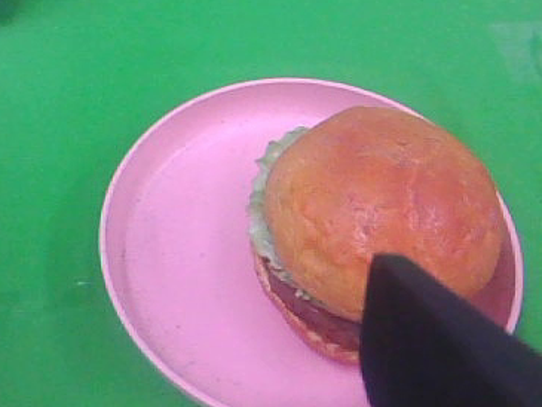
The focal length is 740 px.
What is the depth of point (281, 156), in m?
0.36
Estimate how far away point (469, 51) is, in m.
0.50
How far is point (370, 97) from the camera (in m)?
0.44
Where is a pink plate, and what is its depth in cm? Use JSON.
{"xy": [177, 253], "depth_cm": 40.2}
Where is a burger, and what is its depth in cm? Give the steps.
Position in the image: (377, 225)
Edges: (255, 259), (497, 200)
Size in the image = sqrt((497 - 255)**2 + (259 - 200)**2) = 249 px
Physical size ~ 11.1 cm
Depth = focal length * physical size / size in the image = 740 * 11.1 / 249 = 33.0 cm
